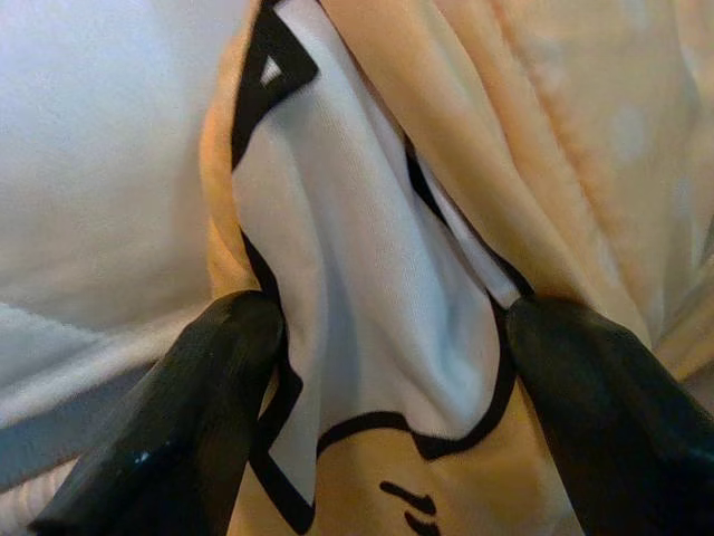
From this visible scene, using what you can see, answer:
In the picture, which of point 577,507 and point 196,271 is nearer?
point 577,507

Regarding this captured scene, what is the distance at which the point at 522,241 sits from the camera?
9.0 centimetres

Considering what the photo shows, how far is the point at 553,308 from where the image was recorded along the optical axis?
8.8cm

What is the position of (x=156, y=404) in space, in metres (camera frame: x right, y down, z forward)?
(-0.028, 0.018, 0.061)

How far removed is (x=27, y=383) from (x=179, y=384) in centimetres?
6.4

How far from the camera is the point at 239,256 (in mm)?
93

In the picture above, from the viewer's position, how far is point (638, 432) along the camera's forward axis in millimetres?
61

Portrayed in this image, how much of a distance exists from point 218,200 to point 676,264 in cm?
11.0

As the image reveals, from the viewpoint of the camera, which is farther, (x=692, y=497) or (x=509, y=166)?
(x=509, y=166)

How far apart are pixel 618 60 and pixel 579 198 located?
32 millimetres

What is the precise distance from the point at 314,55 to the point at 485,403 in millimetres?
76

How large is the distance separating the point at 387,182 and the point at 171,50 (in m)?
0.052

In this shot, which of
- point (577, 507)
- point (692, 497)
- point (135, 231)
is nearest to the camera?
point (692, 497)

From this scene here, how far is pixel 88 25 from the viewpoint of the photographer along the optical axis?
8.7cm

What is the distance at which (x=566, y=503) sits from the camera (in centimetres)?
9.0

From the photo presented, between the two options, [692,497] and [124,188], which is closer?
[692,497]

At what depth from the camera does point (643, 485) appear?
0.060m

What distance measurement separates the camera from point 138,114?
90mm

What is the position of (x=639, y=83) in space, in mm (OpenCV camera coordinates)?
(62, -41, 100)

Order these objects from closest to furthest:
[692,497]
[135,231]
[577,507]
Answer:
[692,497] < [577,507] < [135,231]

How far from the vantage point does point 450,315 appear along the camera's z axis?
0.097 m

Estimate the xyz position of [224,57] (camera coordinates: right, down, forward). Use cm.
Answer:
(-2.4, -3.8, 8.2)
